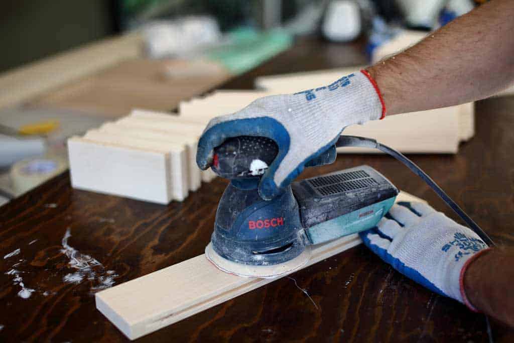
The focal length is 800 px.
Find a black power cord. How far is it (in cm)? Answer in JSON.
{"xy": [415, 170], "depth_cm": 112.3}
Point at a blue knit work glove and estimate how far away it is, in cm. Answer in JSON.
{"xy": [296, 126], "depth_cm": 99.5}
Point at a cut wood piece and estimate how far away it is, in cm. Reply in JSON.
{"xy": [190, 290], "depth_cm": 101.6}
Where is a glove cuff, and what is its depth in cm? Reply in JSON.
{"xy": [462, 279], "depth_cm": 99.4}
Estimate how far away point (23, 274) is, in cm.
106.2
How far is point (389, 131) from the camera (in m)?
1.449
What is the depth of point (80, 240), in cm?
114.7
